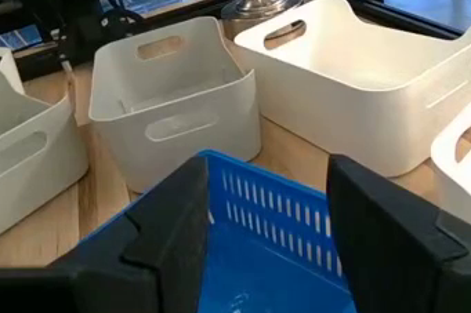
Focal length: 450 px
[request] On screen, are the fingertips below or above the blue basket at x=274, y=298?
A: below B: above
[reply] B
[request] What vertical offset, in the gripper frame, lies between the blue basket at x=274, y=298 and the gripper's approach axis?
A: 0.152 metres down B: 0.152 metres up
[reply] A
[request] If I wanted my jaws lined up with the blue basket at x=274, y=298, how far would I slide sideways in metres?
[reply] 0.016 metres to the right.
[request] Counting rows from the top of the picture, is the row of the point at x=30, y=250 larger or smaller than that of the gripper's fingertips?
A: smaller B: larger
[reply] B
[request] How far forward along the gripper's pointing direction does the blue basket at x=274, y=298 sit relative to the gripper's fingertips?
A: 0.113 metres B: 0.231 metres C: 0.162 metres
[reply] A
